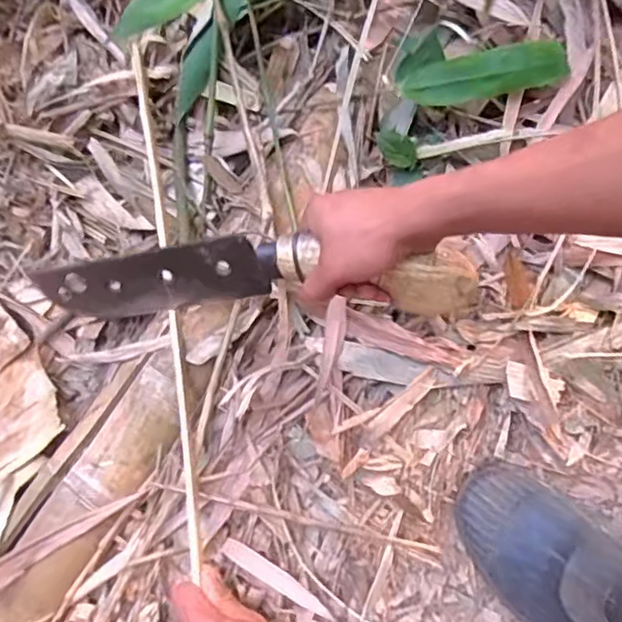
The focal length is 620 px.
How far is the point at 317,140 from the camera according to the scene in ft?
2.028

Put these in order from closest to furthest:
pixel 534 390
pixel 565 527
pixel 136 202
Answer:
pixel 565 527 → pixel 534 390 → pixel 136 202

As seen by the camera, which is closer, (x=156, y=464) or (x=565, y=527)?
(x=565, y=527)

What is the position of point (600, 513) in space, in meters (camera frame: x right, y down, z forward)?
(0.248, 0.173, 0.529)

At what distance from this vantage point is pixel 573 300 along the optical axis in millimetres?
595

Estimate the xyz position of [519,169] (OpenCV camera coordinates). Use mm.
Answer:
(125, -85, 371)

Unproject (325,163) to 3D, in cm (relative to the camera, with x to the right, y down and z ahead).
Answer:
(1.5, -14.7, 61.7)

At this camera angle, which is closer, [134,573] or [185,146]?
[134,573]

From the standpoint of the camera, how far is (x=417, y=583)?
0.542 m

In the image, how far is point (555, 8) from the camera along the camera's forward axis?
2.047 ft

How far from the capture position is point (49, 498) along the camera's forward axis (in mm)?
536

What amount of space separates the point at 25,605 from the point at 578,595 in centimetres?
44.2

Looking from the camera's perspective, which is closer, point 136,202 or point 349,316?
point 349,316

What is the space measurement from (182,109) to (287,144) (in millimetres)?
134

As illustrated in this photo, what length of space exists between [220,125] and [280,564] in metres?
0.439

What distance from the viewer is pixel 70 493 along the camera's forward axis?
1.759ft

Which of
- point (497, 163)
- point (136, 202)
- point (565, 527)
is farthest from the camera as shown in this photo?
point (136, 202)

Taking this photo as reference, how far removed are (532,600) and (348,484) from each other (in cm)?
17.3

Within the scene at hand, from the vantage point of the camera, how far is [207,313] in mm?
577

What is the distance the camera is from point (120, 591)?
20.60 inches

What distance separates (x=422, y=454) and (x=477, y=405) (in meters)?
0.068

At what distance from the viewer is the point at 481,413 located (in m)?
0.562

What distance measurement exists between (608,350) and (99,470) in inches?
18.35
